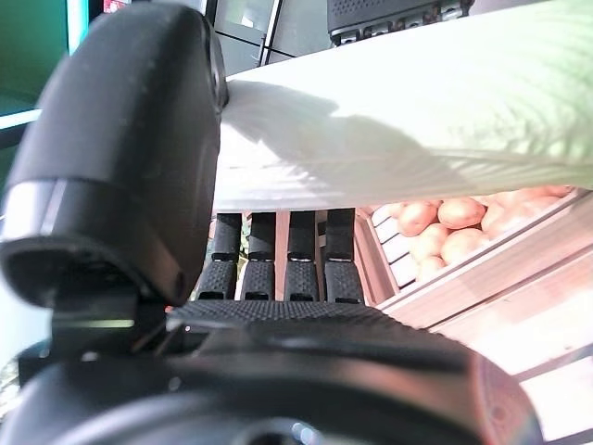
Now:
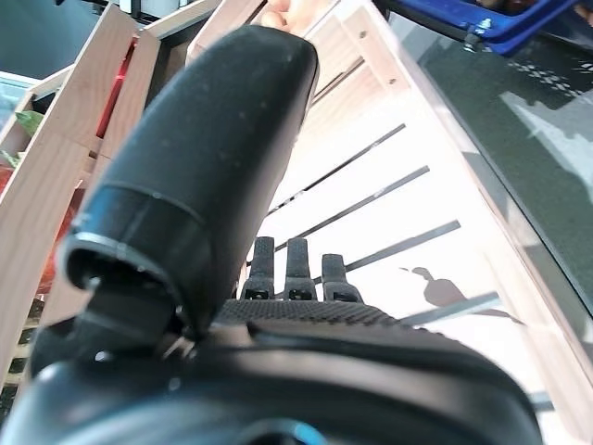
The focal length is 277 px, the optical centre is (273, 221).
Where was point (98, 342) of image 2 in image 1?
on the gripper
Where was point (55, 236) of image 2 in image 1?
hidden
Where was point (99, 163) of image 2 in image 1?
hidden
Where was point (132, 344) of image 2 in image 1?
on the gripper
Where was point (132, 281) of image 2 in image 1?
on the gripper
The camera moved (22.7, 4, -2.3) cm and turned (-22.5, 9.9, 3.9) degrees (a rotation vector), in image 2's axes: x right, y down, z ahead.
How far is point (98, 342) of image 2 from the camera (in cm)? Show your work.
Same point in image 1: it moves with the camera, so can't triangulate
Estimated depth ≈ 5.0 cm
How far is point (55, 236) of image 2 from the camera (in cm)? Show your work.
Same point in image 1: hidden, so can't triangulate
Estimated depth ≈ 34.1 cm
